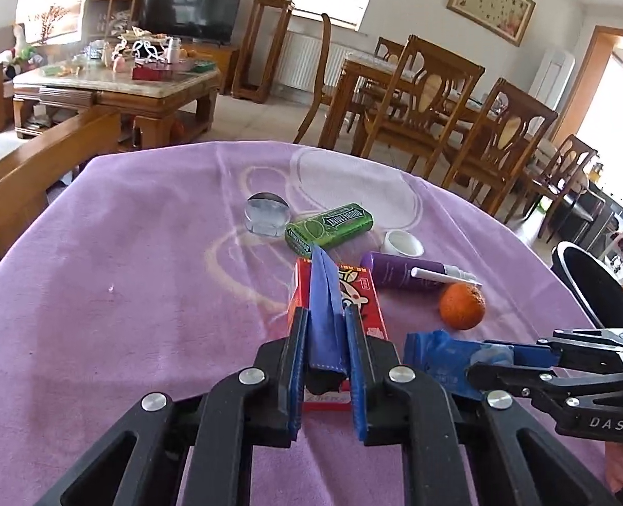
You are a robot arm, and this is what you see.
### Under 3 m from the camera, point (x=457, y=141)?
[a] Yes
[b] No
a

### Under 0.2 m from the camera, point (x=339, y=374)?
[a] No
[b] Yes
b

### Under 3.2 m from the camera, point (x=447, y=133)?
[a] Yes
[b] No
a

